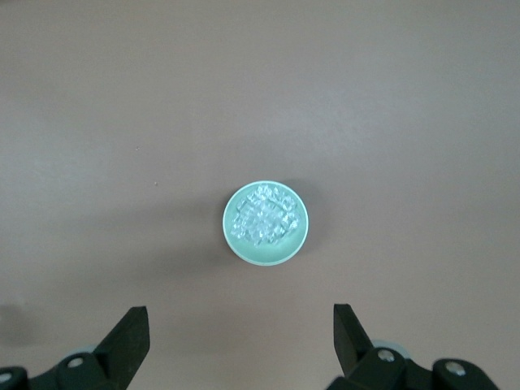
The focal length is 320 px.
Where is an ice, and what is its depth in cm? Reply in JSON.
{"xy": [265, 218], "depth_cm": 51.8}
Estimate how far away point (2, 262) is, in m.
0.58
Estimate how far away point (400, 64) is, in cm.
50.5
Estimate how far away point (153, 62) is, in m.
0.53
